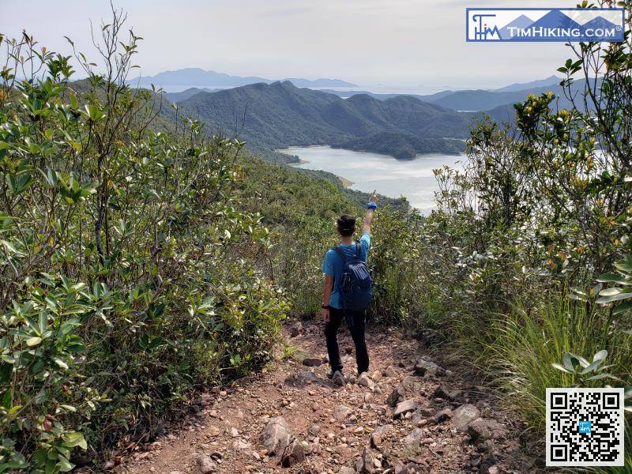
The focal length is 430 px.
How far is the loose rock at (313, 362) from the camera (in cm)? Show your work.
Opposite edges: (302, 361), (323, 362)
True size ≈ 24.1 cm
Size in pixels = √((323 - 302)² + (362 - 361)²) = 21 px
Depth = focal length × true size / size in pixels = 430 × 24.1 / 21 = 493.5 cm
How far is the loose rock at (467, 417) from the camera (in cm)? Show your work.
Opposite edges: (454, 426), (475, 406)
True size ≈ 21.7 cm
Size in pixels = √((475 - 454)² + (426 - 406)²) = 29 px
Depth = focal length × true size / size in pixels = 430 × 21.7 / 29 = 321.8 cm
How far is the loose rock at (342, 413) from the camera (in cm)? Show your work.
Opposite edges: (333, 413), (352, 413)
True size ≈ 16.1 cm
Size in pixels = 352 - 333 = 19 px
Depth = focal length × true size / size in pixels = 430 × 16.1 / 19 = 364.4 cm
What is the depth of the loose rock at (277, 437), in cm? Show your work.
Opposite edges: (275, 416), (275, 454)
True size ≈ 27.5 cm
Size in pixels = 454 - 416 = 38 px
Depth = focal length × true size / size in pixels = 430 × 27.5 / 38 = 311.2 cm
